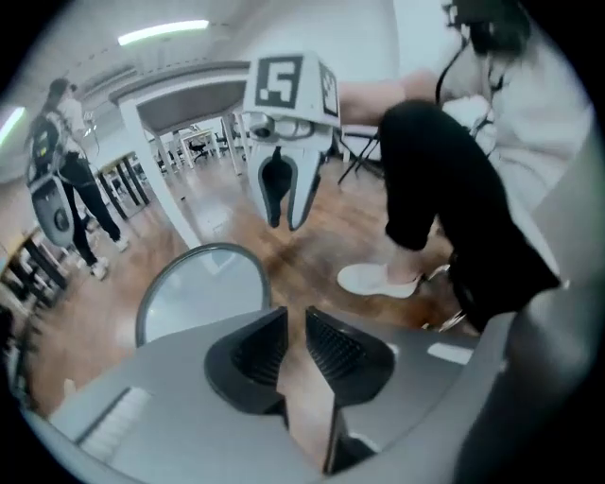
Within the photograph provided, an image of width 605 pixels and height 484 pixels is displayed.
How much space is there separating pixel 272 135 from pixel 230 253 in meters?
0.207

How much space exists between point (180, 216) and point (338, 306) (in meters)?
0.655

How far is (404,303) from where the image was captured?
14.97 inches

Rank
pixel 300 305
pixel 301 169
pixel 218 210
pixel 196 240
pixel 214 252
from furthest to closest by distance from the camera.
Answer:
pixel 218 210 → pixel 196 240 → pixel 300 305 → pixel 214 252 → pixel 301 169

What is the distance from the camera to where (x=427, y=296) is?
1.257 ft

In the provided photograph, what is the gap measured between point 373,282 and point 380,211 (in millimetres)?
508

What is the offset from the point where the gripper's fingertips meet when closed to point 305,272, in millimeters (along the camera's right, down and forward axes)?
(11, 63, 388)

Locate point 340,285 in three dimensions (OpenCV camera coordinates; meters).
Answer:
(0.133, 0.152, 0.450)

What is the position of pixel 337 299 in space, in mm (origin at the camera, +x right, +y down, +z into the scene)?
(117, 185, 418)

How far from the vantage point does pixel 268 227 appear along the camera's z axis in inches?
27.43

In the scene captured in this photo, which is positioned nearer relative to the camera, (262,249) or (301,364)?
(301,364)

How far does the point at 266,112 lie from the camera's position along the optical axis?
0.377 ft

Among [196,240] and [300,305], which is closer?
[300,305]

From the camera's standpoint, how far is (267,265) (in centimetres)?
53.1

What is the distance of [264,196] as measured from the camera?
0.607 feet

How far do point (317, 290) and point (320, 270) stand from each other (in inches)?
3.12

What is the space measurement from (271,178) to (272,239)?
0.453 metres

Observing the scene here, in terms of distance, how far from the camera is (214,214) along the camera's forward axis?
0.842 meters

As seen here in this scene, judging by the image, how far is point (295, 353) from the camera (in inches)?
12.20

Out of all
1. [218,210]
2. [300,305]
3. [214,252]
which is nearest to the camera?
[214,252]

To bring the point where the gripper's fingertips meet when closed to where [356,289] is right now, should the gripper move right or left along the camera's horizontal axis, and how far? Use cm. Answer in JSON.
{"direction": "right", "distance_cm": 16.9}

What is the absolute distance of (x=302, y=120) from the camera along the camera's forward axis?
0.123m

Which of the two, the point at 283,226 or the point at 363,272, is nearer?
the point at 363,272

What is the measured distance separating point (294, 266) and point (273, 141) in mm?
428

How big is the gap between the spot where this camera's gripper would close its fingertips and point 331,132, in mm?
170

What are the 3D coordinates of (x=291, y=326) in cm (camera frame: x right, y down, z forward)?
(-2.5, 24.4, 36.5)

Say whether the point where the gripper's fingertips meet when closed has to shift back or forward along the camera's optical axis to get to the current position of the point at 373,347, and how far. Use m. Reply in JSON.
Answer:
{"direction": "back", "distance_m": 0.064}
